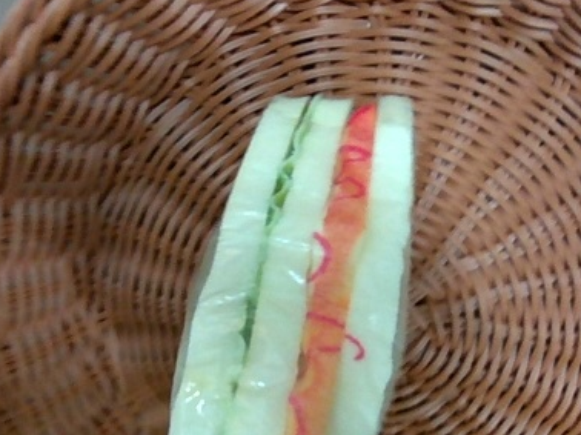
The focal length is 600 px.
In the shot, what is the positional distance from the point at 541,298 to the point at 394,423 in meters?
0.07

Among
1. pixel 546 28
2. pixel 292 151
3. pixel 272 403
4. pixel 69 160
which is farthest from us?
pixel 69 160

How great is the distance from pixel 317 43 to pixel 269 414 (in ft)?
0.44

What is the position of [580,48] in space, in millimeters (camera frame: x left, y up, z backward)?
(-93, 54, -193)

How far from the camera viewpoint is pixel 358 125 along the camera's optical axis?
0.556 ft

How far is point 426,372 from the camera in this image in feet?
0.72

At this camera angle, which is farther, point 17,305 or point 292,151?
point 17,305

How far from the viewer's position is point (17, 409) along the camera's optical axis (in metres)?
0.21

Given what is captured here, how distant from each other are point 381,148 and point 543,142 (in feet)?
0.24

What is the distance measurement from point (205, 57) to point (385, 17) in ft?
0.21

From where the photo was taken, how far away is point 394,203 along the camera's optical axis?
155 millimetres

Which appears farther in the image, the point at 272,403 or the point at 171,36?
the point at 171,36

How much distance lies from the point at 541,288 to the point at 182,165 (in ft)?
0.45

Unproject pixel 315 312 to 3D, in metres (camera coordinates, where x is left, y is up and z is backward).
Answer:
(-0.006, -0.023, -0.140)

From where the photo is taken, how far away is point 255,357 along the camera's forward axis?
0.14 metres

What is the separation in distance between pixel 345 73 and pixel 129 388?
0.15 m

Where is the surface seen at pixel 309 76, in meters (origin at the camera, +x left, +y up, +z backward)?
(-0.007, 0.049, -0.214)

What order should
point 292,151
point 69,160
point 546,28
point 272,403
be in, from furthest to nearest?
point 69,160, point 546,28, point 292,151, point 272,403

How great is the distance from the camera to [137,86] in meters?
0.21

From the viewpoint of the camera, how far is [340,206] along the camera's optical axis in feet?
0.50

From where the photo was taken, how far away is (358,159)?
0.16 meters

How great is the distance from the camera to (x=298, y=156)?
16.3cm

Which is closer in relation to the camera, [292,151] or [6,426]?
[292,151]
